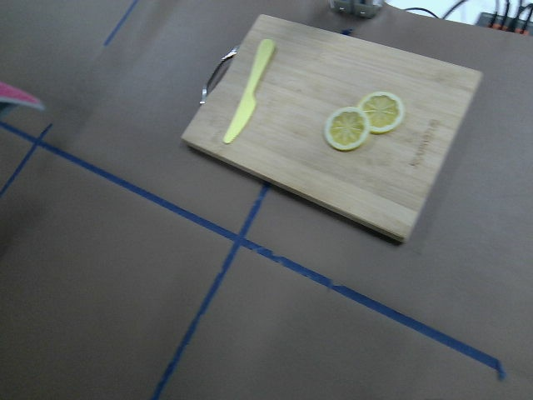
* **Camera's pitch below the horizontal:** 65°
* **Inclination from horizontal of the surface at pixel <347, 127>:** 2°
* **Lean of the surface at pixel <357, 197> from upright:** 89°
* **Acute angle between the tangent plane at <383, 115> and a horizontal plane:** 2°
